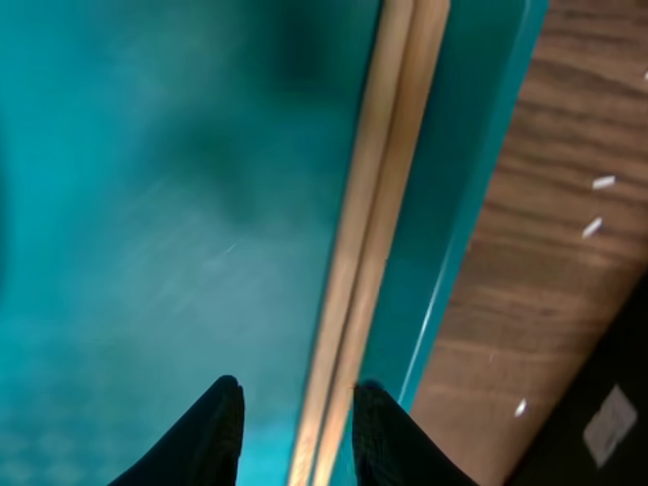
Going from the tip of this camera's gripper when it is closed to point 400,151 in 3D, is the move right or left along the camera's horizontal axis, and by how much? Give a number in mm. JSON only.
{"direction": "right", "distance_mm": 25}

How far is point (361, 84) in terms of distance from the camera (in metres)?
0.100

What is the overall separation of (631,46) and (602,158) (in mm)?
27

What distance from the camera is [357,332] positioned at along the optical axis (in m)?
0.135

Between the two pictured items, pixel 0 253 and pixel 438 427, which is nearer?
pixel 0 253

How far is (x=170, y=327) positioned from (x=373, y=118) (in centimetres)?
8.4

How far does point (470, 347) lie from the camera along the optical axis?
5.81 inches

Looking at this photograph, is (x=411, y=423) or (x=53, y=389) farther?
(x=53, y=389)

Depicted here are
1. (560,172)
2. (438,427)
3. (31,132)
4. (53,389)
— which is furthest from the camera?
(438,427)

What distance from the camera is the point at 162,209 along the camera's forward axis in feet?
0.364

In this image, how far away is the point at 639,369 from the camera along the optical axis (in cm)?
13.2

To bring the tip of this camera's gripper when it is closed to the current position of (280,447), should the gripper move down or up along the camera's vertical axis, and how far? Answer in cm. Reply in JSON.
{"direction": "down", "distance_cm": 4.3}

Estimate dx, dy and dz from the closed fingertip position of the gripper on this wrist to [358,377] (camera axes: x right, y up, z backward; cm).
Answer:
(1.7, -1.0, -5.0)

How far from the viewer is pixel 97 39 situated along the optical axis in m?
0.090

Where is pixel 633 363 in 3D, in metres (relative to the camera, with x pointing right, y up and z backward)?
(0.092, -0.036, -0.134)

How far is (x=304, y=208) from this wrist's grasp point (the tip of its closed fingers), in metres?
0.047

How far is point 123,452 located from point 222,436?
112mm

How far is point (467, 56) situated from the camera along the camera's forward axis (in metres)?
0.100

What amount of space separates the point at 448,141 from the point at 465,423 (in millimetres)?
111

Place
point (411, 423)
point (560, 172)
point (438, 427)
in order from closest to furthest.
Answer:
point (411, 423)
point (560, 172)
point (438, 427)

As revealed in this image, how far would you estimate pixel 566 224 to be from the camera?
127 millimetres

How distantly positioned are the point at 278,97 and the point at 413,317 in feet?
0.249

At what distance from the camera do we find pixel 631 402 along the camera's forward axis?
13.1 centimetres

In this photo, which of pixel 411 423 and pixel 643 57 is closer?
pixel 411 423

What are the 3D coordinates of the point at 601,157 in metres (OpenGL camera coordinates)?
(0.072, 0.022, -0.117)

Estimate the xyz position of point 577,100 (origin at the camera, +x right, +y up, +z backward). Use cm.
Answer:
(6.1, 3.5, -10.9)

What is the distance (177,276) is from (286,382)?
0.053 meters
